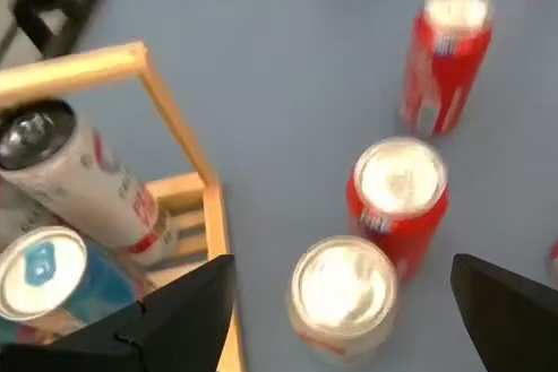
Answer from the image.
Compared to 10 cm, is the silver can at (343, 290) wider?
no
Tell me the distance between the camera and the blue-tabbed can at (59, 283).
20.0 cm
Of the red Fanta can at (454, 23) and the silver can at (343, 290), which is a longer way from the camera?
the red Fanta can
